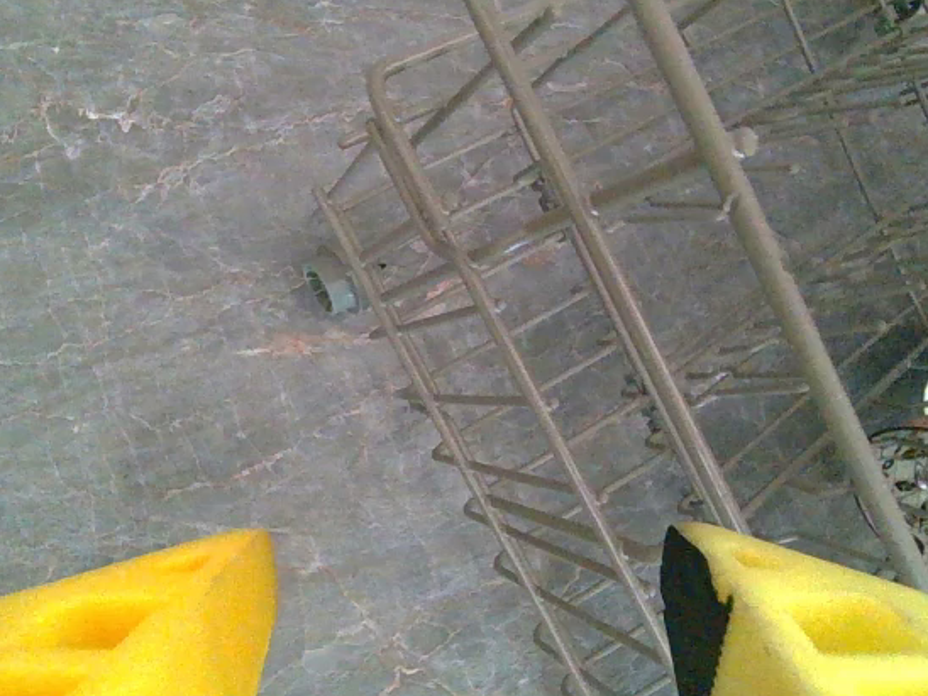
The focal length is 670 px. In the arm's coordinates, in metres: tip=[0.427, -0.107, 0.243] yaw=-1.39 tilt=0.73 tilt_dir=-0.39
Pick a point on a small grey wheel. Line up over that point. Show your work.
Small grey wheel: at (329, 281)
Where the gripper would land: (255, 461)
Offset right in the image: about 0.024 m
Offset up in the image: about 0.076 m
Image right, in the arm's axes = (cos(yaw), sin(yaw)) = (cos(-1.39), sin(-1.39)) = (0.180, -0.984)
Image up, in the arm's axes = (-sin(yaw), cos(yaw)) = (0.984, 0.180)
Move = offset right * image right + offset up * image up = 0.024 * (0.180, -0.984) + 0.076 * (0.984, 0.180) = (0.079, -0.010) m
Goal = tip + move = (0.427, -0.107) + (0.079, -0.010) = (0.506, -0.117) m
Length of the move = sqrt(0.079^2 + (-0.010)^2) = 0.080 m
Already lined up (within 0.02 m)? 0.080 >= 0.02, so no
